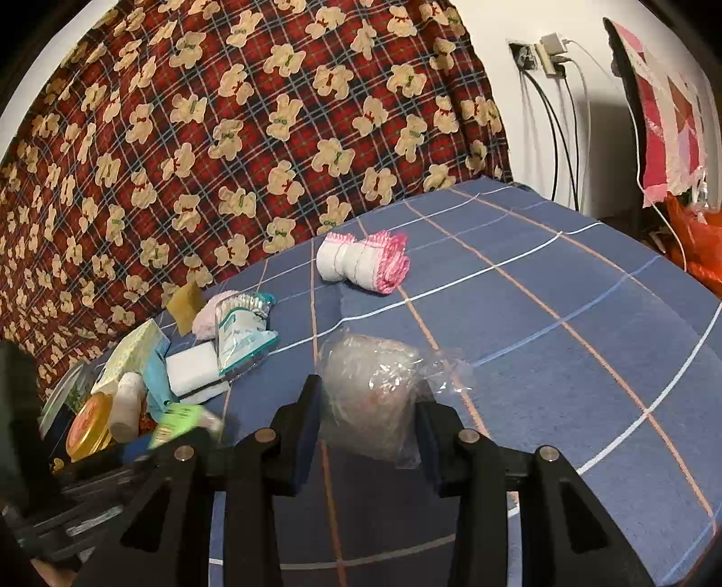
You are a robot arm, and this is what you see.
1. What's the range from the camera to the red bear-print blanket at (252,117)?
0.358 meters.
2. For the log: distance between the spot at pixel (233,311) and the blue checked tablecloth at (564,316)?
0.287 meters.
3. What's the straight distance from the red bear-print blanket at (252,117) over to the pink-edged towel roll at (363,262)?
0.353 meters.
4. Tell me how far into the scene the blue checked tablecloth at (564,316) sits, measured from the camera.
0.163 meters.
